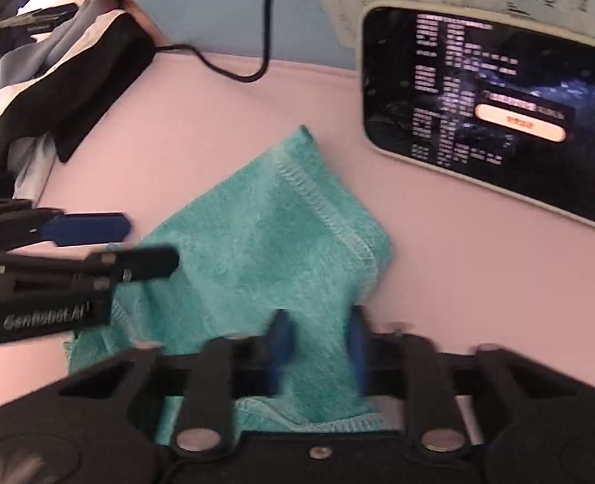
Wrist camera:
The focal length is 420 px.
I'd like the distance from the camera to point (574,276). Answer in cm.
About 13.9 centimetres

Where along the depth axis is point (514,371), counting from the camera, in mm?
About 75 millimetres

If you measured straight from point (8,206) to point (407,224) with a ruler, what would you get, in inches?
About 8.4 inches

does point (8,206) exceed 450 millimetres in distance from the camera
No

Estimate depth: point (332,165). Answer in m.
About 0.207 metres

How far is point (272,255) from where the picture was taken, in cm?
About 19.4 centimetres

